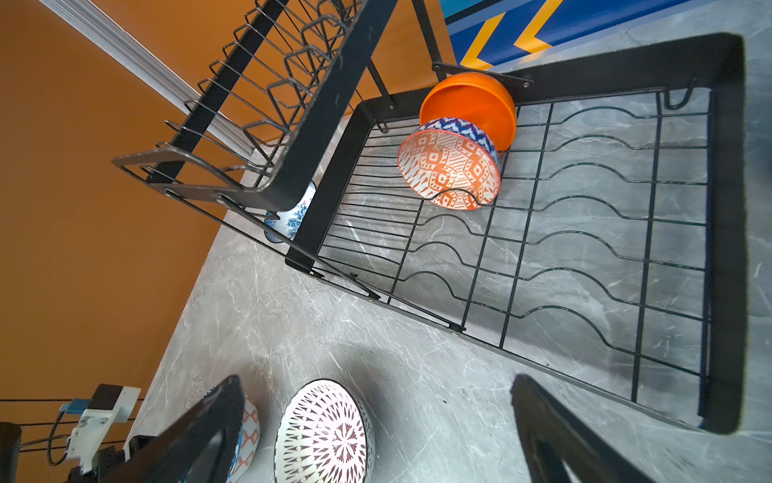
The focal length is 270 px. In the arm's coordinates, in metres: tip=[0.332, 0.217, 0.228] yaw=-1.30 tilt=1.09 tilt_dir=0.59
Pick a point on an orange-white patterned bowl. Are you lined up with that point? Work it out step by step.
Orange-white patterned bowl: pixel (446, 165)
Spot straight below the gripper: (491, 399)
Gap right in the image ≈ 0.004 m
Gap up in the image ≈ 0.245 m
Image right, in the arm's axes = (cos(yaw), sin(yaw)) = (cos(-1.30), sin(-1.30)) = (0.267, -0.964)
Image up, in the arm's axes = (-sin(yaw), cos(yaw)) = (0.964, 0.267)
Move = gap right × image right + gap up × image up = 0.004 × (0.267, -0.964) + 0.245 × (0.964, 0.267) = (0.237, 0.062) m
Goal = tip + move = (0.332, 0.217) + (0.237, 0.062) = (0.569, 0.279) m
Length of the move = √(0.237² + 0.062²) = 0.245 m
Lined up (within 0.02 m)? 0.245 ≥ 0.02, so no
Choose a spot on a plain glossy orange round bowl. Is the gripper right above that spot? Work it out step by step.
Plain glossy orange round bowl: pixel (470, 96)
Spot straight below the gripper: (491, 399)
Gap right in the image ≈ 0.053 m, ignoring height (the point only appears left of the landing spot because of the viewpoint)
Gap up in the image ≈ 0.277 m
Image right, in the arm's axes = (cos(yaw), sin(yaw)) = (cos(-1.30), sin(-1.30)) = (0.267, -0.964)
Image up, in the arm's axes = (-sin(yaw), cos(yaw)) = (0.964, 0.267)
Move = gap right × image right + gap up × image up = 0.053 × (0.267, -0.964) + 0.277 × (0.964, 0.267) = (0.281, 0.023) m
Goal = tip + move = (0.332, 0.217) + (0.281, 0.023) = (0.613, 0.240) m
Length of the move = √(0.281² + 0.023²) = 0.282 m
Lined up (within 0.02 m)? 0.282 ≥ 0.02, so no
